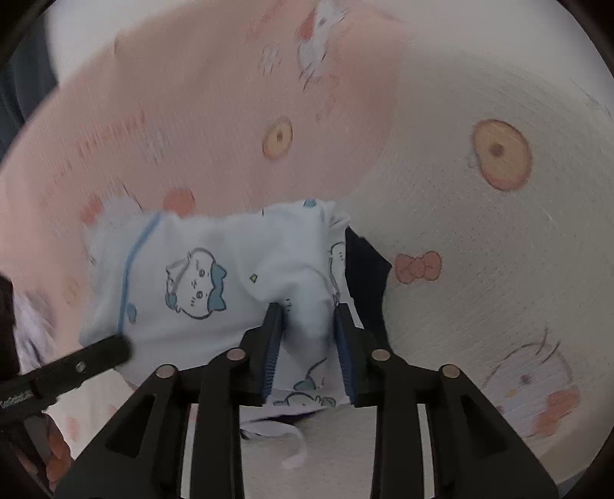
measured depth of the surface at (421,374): 7.3 cm
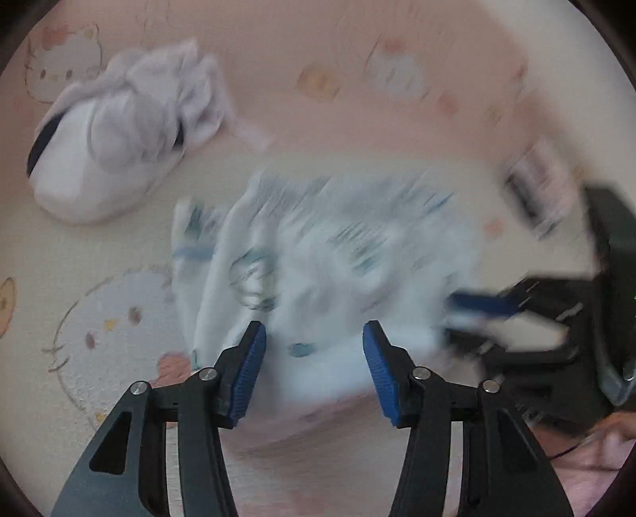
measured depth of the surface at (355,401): 13.7 cm
